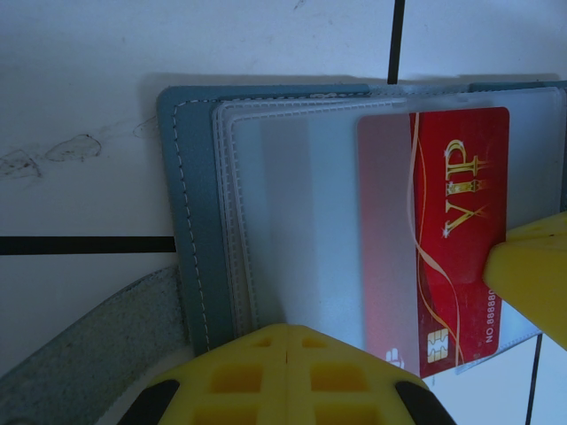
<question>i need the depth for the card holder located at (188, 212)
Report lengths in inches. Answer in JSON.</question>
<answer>{"estimate_in": 3.1}</answer>
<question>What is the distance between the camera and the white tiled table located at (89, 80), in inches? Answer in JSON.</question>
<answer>{"estimate_in": 2.9}</answer>
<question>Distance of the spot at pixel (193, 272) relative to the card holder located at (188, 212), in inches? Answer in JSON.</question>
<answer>{"estimate_in": 0.6}</answer>
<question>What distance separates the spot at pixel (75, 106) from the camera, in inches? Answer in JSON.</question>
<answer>{"estimate_in": 2.9}</answer>
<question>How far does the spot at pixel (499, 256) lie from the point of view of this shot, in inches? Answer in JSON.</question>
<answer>{"estimate_in": 4.4}</answer>
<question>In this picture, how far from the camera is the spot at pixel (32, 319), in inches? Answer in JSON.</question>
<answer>{"estimate_in": 2.9}</answer>
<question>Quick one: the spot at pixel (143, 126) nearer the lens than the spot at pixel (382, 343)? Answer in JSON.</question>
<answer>{"estimate": true}</answer>
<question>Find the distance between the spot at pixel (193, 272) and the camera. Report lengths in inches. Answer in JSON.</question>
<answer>{"estimate_in": 3.2}</answer>
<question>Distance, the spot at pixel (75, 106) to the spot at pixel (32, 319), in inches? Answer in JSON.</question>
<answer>{"estimate_in": 1.8}</answer>
